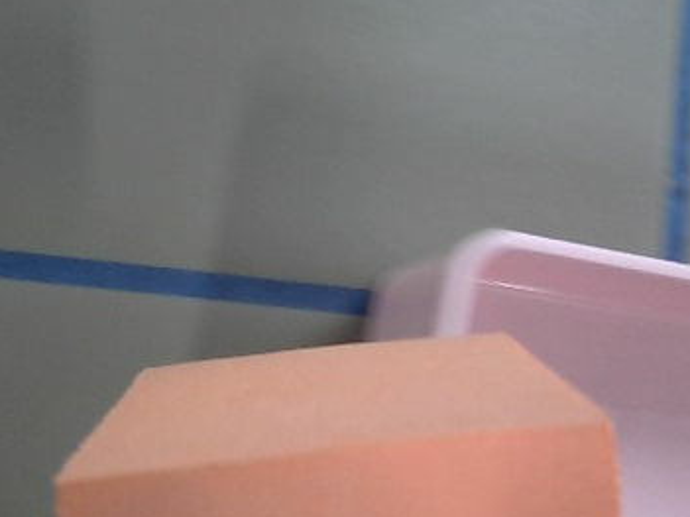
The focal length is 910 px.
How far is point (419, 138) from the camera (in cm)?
34.3
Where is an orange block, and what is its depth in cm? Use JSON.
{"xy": [402, 502], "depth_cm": 11.4}
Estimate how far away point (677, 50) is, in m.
0.365
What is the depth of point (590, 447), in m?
0.115
